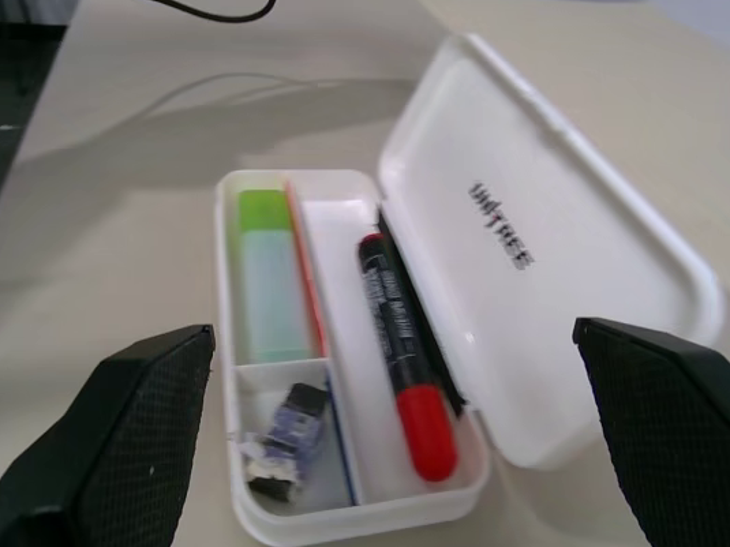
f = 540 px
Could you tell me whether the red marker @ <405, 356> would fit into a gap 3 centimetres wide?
Yes
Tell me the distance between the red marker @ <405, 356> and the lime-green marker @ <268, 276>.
~7.2 centimetres
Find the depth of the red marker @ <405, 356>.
~20.5 centimetres
